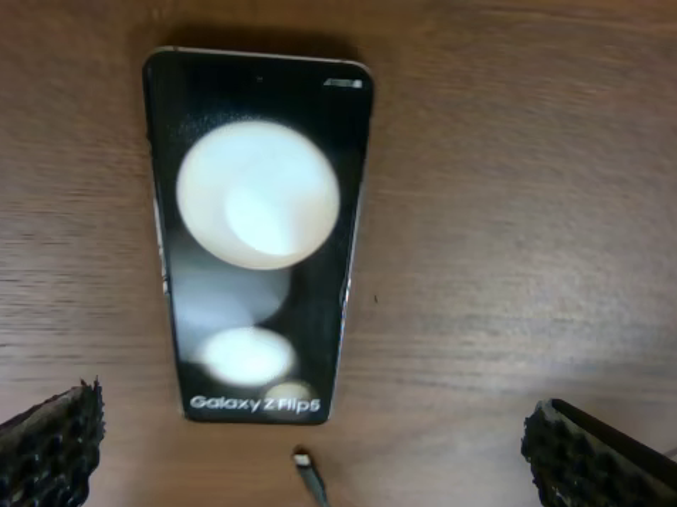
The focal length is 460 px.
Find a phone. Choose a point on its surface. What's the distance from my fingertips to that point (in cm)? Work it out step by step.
Where the fingertips would meet: pixel (319, 420), depth ≈ 9.5 cm
Phone: pixel (259, 118), depth ≈ 14.6 cm
Ahead = object depth - fingertip depth = 14.6 - 9.5 = 5.1 cm
Right of the fingertips ≈ -2.0 cm
Down from the fingertips ≈ -7.7 cm
Distance = √(ahead² + right² + down²) = √(5.1² + (-2.0)² + (-7.7)²) = 9.4 cm
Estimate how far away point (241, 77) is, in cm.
13.9
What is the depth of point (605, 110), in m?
0.16
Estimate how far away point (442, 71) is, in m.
0.15
